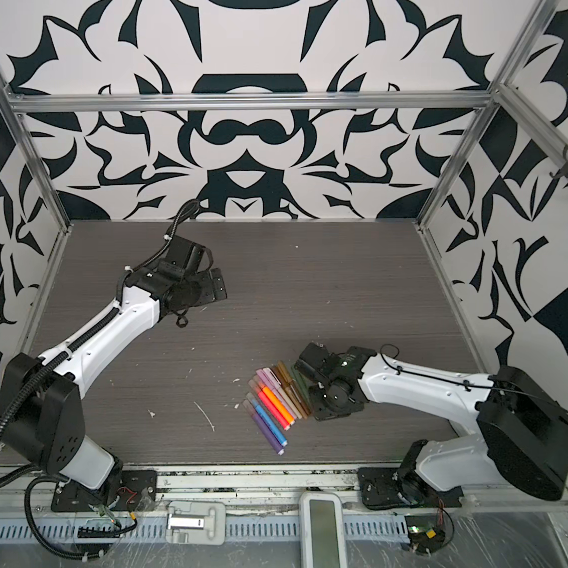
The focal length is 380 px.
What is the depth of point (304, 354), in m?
0.704
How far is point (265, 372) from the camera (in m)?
0.901
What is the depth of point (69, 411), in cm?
44.2
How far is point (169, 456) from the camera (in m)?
0.799
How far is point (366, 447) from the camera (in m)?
0.816
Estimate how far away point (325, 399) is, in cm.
75.0
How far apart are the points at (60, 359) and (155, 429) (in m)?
0.470
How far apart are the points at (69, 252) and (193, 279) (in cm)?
61.3
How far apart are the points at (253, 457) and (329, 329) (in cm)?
37.3
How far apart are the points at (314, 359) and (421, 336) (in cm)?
44.0
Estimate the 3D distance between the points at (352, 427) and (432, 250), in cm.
67.7
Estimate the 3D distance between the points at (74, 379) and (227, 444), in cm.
47.6
